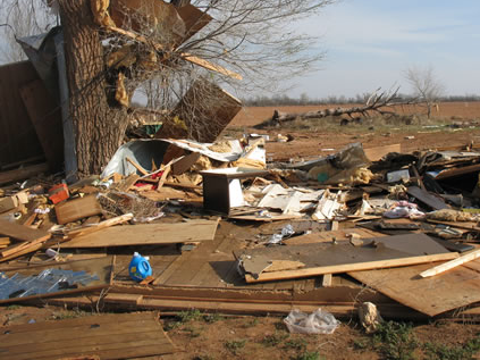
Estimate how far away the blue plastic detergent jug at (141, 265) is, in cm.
459.8
